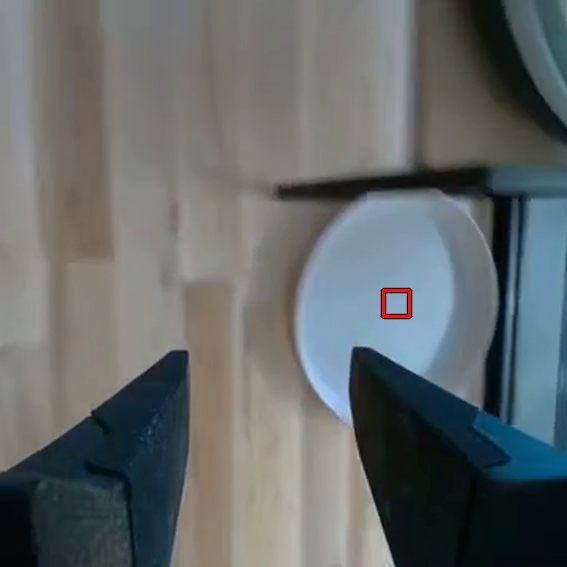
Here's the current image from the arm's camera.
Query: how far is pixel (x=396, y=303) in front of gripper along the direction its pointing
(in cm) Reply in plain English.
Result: That'd be 28.4cm.
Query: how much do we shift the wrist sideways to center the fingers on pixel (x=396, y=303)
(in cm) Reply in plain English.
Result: Should be 12.5cm right.
